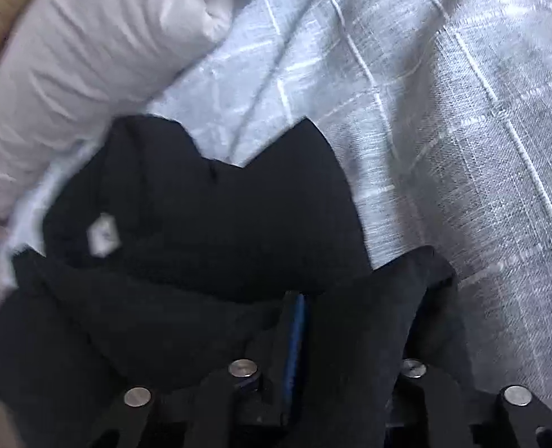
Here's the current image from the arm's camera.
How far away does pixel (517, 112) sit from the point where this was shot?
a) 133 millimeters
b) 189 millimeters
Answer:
a
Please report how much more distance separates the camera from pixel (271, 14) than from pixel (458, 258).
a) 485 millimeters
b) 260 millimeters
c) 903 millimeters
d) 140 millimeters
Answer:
d
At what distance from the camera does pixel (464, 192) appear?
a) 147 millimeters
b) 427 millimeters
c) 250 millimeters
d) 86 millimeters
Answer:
a
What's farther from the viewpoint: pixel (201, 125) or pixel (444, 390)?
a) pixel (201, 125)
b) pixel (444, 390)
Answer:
a
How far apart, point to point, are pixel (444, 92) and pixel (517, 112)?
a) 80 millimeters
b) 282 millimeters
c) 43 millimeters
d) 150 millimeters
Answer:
c
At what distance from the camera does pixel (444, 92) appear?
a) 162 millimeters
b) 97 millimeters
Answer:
a
